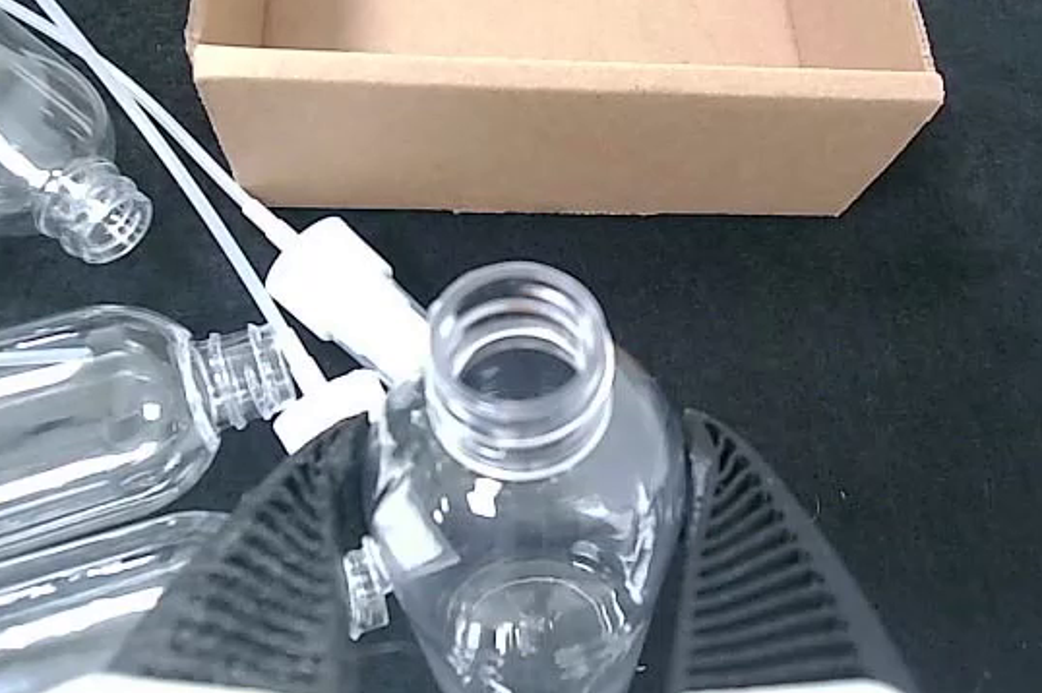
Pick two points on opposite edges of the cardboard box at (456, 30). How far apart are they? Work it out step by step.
True size: about 14.9 cm
Opposite edges: (186, 30), (924, 30)
Apparent size = 924 - 186 = 738 px
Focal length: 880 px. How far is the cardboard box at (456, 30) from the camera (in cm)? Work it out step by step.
Depth = focal length * true size / apparent size = 880 * 14.9 / 738 = 17.8 cm
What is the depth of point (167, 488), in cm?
16.5
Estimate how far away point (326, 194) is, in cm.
20.0
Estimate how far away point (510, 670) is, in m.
0.117
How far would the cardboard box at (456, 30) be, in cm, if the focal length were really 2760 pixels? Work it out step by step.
Depth = focal length * true size / apparent size = 2760 * 14.9 / 738 = 55.7 cm
